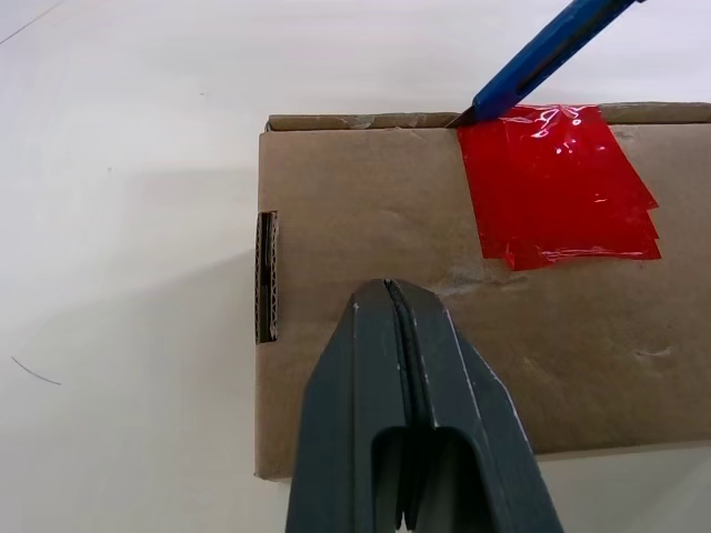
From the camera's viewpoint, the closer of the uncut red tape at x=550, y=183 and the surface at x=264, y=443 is the surface at x=264, y=443.
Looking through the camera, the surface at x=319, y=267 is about eleven centimetres away.
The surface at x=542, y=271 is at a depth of eleven centimetres.
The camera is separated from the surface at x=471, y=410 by six centimetres.
